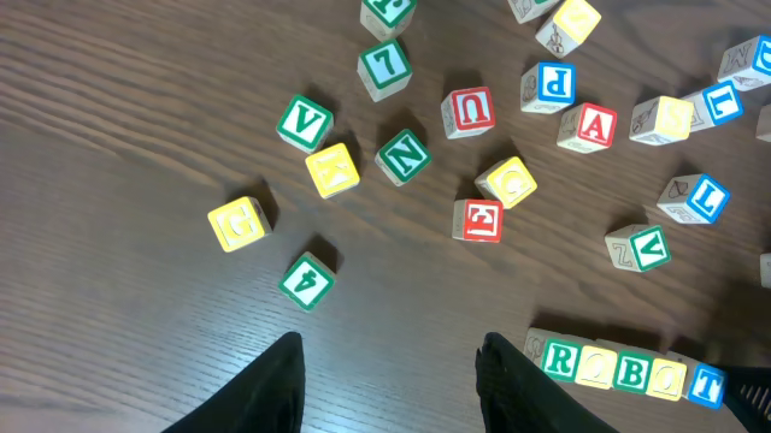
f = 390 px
Is the yellow cube @ 330,164 more than 59 millimeters in width?
[A] No
[B] Yes
A
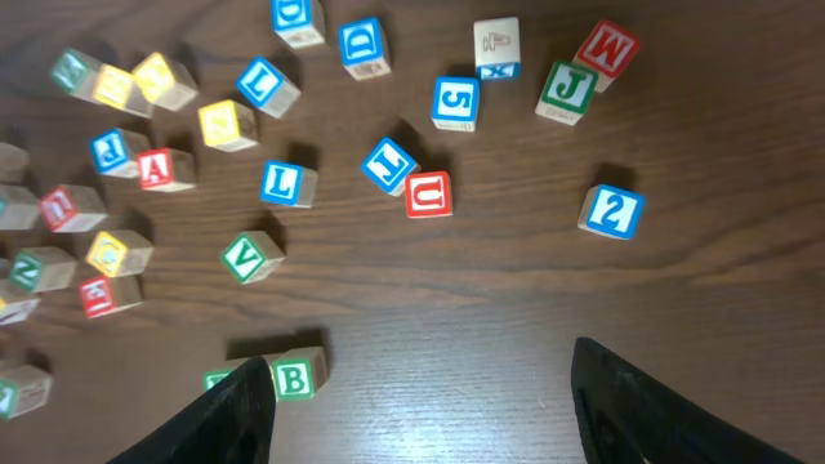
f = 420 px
Is the green block @ 569,90 more than 16 millimeters in width?
[A] Yes
[B] No
A
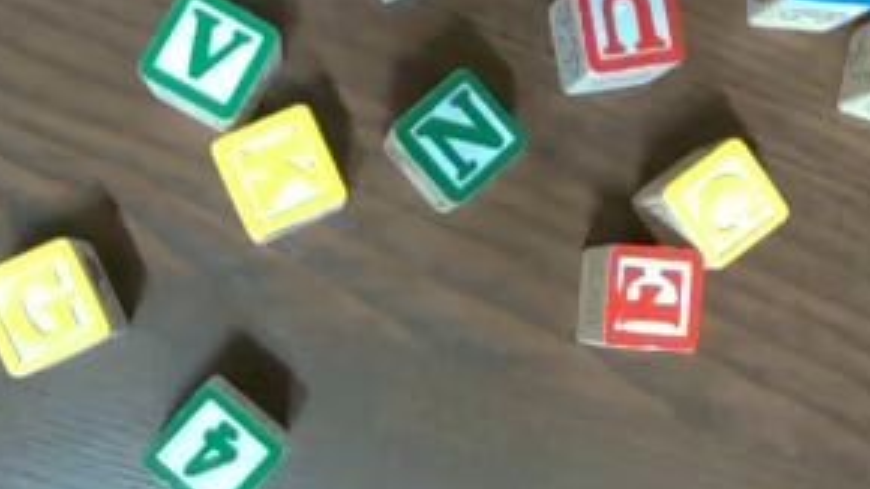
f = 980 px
Is the pale yellow-faced cube @ 274,154 more than 60 millimeters in width?
[A] Yes
[B] No
B
